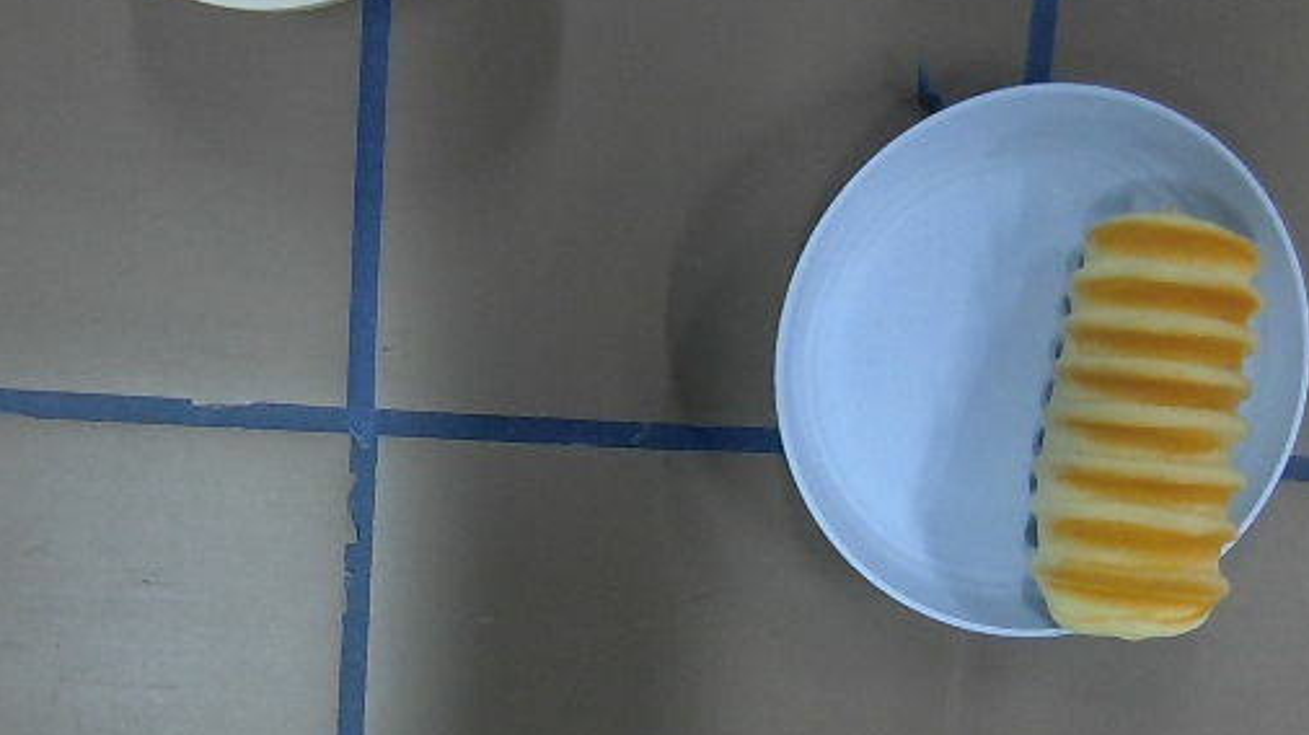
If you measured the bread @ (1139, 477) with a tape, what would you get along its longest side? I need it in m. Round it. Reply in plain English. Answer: 0.15 meters or so.
